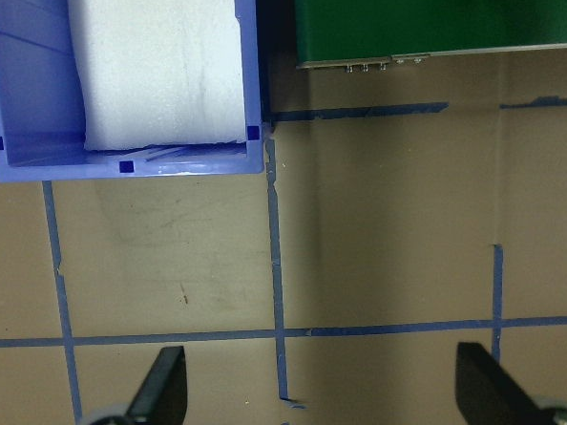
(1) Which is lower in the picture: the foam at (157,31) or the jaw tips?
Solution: the jaw tips
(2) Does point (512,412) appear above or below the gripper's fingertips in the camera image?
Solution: below
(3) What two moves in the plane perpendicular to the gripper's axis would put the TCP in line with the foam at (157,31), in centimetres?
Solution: left by 13.3 and up by 18.3
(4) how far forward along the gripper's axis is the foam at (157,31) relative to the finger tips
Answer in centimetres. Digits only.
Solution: 27.5
